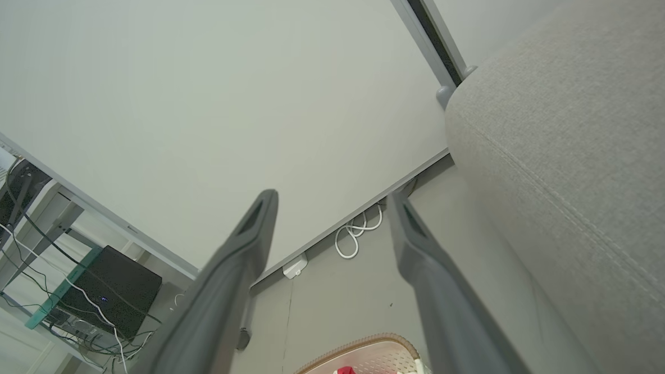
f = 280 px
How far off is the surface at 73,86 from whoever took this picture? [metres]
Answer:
It's about 0.616 metres away.
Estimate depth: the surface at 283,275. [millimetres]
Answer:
Looks like 1025 millimetres.
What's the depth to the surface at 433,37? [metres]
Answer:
Somewhere near 0.625 metres.
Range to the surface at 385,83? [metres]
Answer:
The surface at 385,83 sits about 0.666 metres away.
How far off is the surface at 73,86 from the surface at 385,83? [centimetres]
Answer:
Around 73.8 centimetres, point to point.
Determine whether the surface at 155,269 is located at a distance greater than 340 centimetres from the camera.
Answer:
no
